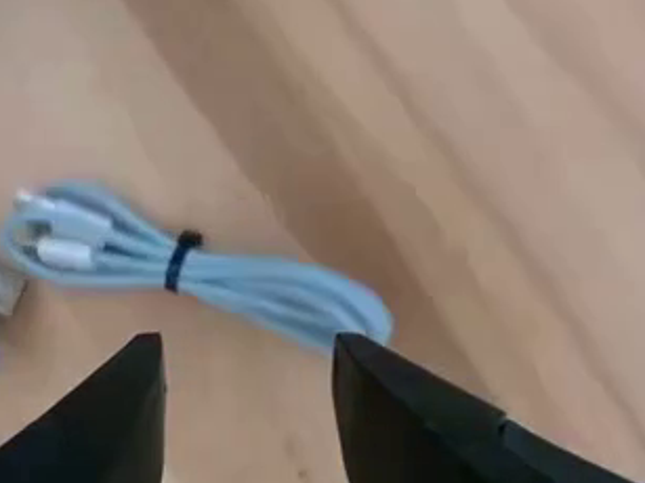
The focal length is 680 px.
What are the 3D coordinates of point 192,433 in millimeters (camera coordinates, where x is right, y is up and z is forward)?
(-40, -58, 202)

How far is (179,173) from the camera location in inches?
7.79

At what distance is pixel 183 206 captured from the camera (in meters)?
0.198

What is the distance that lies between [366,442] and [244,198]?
4.54 inches

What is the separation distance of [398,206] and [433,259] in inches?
0.69

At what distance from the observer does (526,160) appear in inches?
7.76

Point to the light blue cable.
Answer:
[196, 269]

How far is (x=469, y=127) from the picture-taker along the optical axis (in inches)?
7.74

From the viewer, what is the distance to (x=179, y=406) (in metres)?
0.202

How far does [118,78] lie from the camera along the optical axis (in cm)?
19.6

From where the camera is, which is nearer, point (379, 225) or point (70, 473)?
point (70, 473)

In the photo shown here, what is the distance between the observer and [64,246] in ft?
0.610

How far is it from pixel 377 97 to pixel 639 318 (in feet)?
0.299

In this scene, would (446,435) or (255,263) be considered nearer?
(446,435)

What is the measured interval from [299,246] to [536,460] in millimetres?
133

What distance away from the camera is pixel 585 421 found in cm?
20.1

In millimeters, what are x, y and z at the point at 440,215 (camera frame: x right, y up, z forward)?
(31, 7, 198)
